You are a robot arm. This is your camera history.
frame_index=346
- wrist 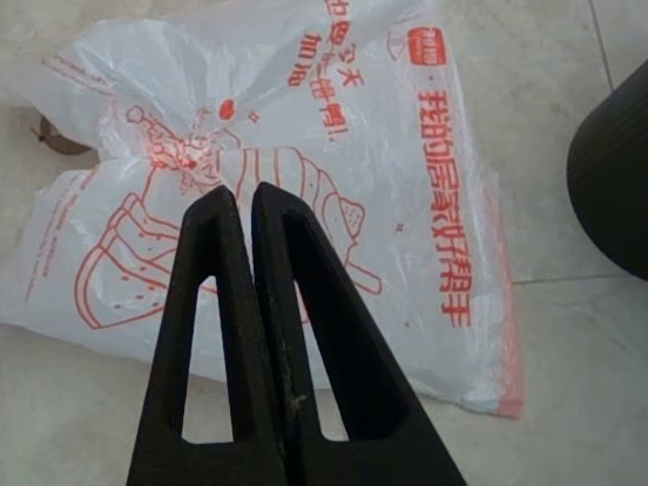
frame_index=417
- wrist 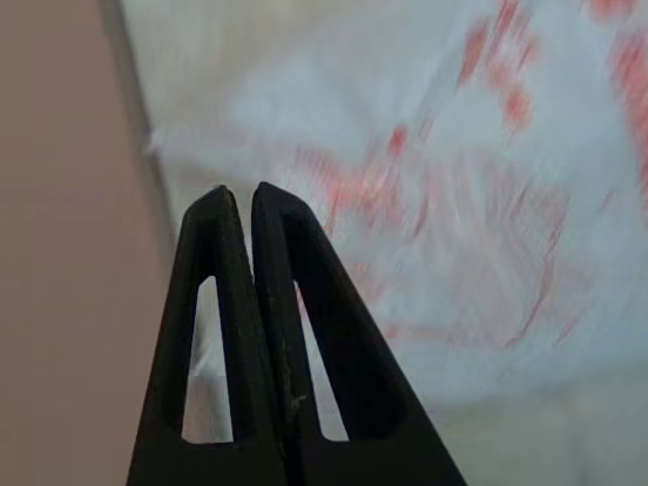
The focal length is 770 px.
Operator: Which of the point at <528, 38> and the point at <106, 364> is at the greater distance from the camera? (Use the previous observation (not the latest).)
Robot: point at <528, 38>
